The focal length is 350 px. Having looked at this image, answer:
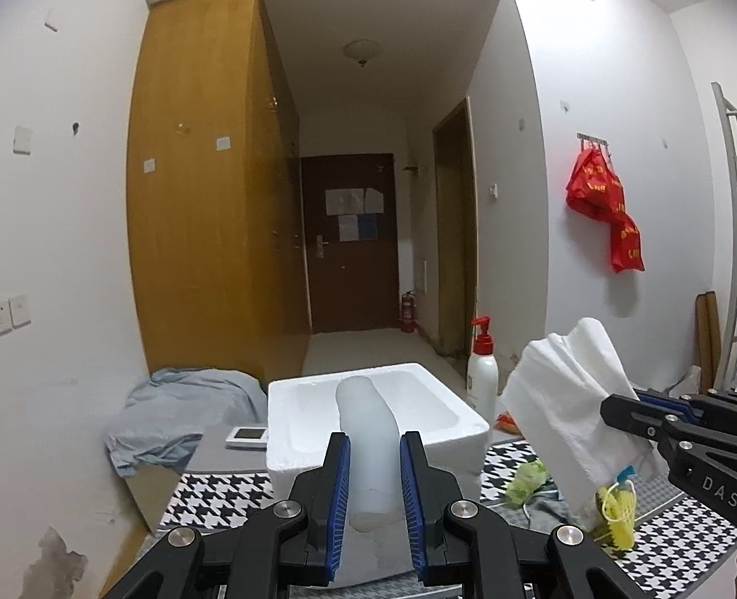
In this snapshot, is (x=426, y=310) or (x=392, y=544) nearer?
(x=392, y=544)

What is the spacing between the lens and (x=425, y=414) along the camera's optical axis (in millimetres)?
346

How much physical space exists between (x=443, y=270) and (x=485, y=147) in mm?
1261

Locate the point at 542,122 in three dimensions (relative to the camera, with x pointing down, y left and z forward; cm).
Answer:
(-82.9, -76.2, 128.7)

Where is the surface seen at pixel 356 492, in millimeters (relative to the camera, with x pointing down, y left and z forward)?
(64, 4, 104)

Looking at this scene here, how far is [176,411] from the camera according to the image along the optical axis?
1.106 m

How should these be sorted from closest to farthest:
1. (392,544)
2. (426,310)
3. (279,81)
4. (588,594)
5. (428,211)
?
1. (588,594)
2. (392,544)
3. (279,81)
4. (428,211)
5. (426,310)

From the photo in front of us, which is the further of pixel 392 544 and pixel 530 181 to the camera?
pixel 530 181

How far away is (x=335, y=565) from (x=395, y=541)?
0.237 m

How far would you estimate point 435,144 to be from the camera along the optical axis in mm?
2770

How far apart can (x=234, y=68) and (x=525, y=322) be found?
1835mm

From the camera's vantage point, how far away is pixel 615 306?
1.460 meters

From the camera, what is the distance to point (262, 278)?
1621mm

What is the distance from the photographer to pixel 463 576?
57 mm

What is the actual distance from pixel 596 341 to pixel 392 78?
3.315 m

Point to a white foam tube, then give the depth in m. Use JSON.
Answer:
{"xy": [369, 446], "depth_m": 0.118}

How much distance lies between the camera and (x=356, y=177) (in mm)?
3822

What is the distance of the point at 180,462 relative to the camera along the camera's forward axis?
933mm
